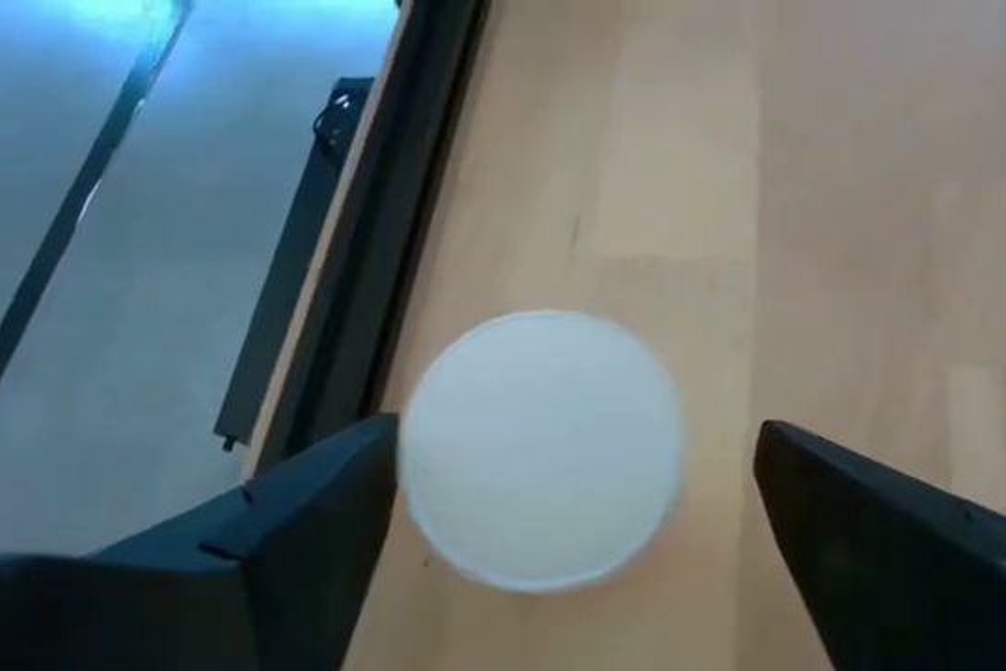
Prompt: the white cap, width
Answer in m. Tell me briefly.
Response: About 0.046 m.

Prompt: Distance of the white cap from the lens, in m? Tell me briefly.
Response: 0.095 m or so.

